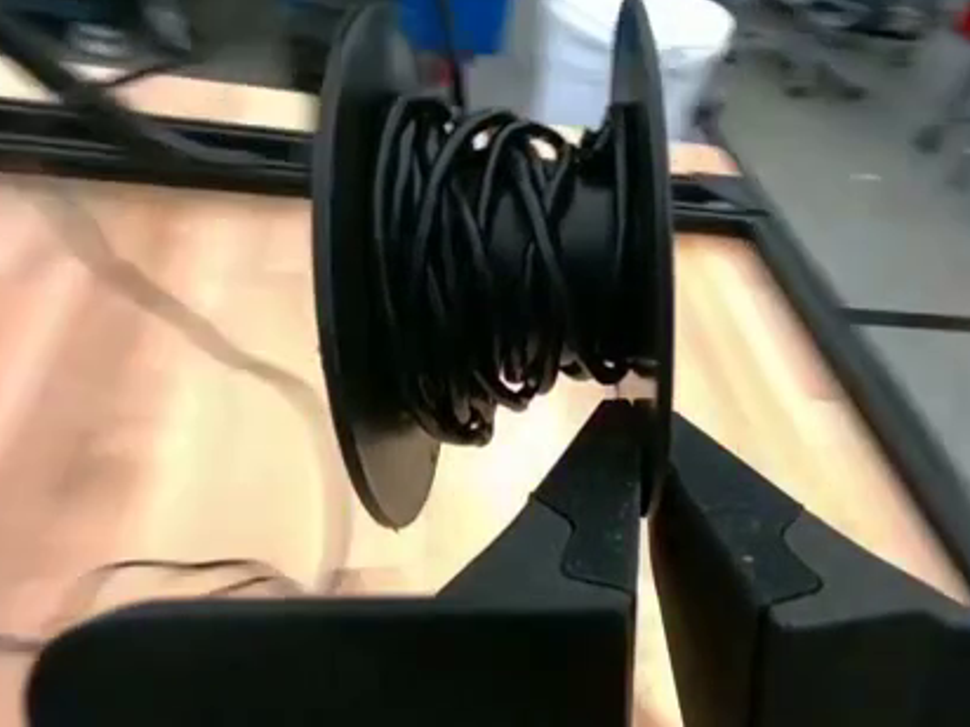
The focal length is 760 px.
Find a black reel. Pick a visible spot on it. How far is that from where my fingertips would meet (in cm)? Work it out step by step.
Where the fingertips would meet: pixel (645, 436), depth ≈ 10.9 cm
Black reel: pixel (490, 248), depth ≈ 10.9 cm
Ahead = object depth - fingertip depth = 10.9 - 10.9 = 0.0 cm
Right of the fingertips ≈ -2.2 cm
Down from the fingertips ≈ -2.7 cm
Straight-line distance = √(ahead² + right² + down²) = √(0.0² + (-2.2)² + (-2.7)²) = 3.5 cm
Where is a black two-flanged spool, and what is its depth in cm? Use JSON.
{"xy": [610, 201], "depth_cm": 10.8}
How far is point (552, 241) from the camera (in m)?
0.11
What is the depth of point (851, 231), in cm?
244.5
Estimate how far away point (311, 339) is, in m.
0.48
